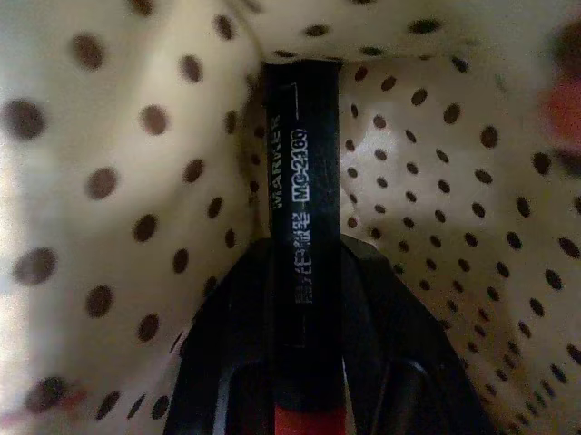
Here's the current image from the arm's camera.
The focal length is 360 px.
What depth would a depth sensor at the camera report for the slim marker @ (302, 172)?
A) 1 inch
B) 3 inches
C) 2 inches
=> B
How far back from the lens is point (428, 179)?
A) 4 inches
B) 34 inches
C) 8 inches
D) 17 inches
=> A
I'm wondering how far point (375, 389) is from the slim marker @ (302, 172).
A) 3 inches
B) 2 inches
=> B
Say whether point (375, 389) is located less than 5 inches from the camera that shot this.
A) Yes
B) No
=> A
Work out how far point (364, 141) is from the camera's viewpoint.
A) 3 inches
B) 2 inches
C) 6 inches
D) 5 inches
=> D
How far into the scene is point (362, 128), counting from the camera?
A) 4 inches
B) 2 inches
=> A
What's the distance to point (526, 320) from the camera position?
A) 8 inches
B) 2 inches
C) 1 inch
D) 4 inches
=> D
